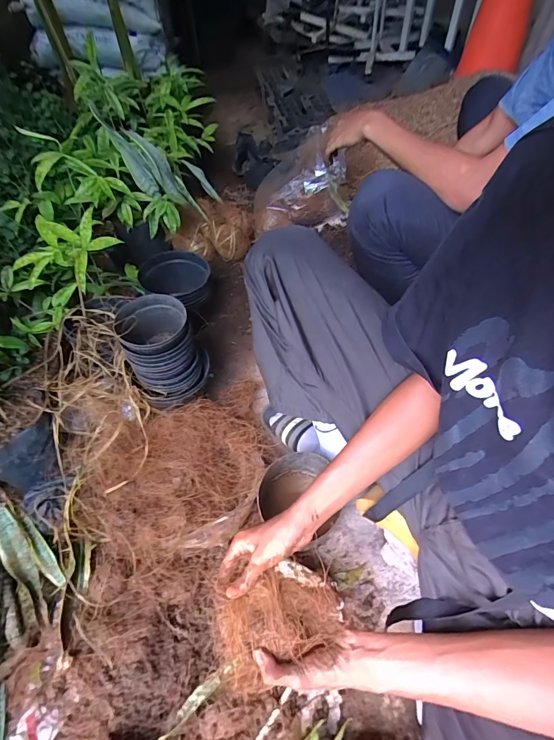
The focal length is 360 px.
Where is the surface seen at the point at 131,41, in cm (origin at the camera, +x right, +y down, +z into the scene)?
(-57.1, -128.7, 140.9)

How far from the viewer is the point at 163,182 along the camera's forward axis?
39.50 inches

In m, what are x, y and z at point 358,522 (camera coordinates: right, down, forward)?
(0.164, 0.307, 0.725)

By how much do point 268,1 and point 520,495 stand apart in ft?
7.974

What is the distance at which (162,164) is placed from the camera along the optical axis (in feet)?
3.228

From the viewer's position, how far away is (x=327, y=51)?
168.9 centimetres

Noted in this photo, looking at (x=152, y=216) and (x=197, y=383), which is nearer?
(x=197, y=383)

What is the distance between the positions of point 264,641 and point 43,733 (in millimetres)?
414

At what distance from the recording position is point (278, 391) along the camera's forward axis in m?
0.645

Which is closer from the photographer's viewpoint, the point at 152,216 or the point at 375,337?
the point at 375,337

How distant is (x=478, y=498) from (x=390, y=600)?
1.306 ft

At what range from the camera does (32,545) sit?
2.142 ft

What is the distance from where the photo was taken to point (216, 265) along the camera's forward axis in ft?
3.678

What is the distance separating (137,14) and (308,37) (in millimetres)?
848

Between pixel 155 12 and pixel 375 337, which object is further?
pixel 155 12

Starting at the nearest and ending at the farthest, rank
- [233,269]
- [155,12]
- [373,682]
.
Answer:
1. [373,682]
2. [233,269]
3. [155,12]

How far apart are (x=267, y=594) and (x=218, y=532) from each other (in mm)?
211

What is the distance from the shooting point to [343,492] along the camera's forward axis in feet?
1.522

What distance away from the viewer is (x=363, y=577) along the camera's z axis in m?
0.667

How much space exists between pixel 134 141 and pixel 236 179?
494mm

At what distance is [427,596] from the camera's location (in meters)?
0.453

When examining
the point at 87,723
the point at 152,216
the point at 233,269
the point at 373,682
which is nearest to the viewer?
the point at 373,682

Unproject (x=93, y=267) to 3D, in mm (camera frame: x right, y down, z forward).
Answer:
(-473, -265, 926)
